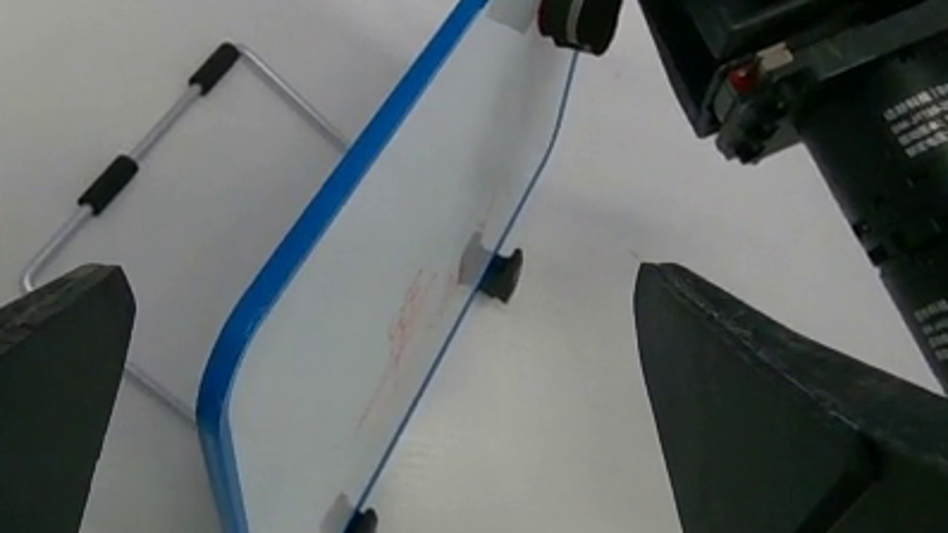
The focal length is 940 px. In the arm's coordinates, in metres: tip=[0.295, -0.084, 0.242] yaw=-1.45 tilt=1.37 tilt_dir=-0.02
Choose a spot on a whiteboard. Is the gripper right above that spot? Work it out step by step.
Whiteboard: at (330, 345)
Where the gripper would land: (265, 341)
Error right in the picture ≈ 0.036 m
Error up in the picture ≈ 0.015 m
Picture right, in the arm's axes = (cos(yaw), sin(yaw)) = (cos(-1.45), sin(-1.45)) = (0.121, -0.993)
Picture up, in the arm's axes = (-sin(yaw), cos(yaw)) = (0.993, 0.121)
Move = error right * picture right + error up * picture up = 0.036 * (0.121, -0.993) + 0.015 * (0.993, 0.121) = (0.019, -0.034) m
New position = tip + move = (0.295, -0.084) + (0.019, -0.034) = (0.314, -0.118) m
Length of the move = sqrt(0.019^2 + (-0.034)^2) = 0.039 m
Lined up (within 0.02 m)? 0.039 >= 0.02, so no
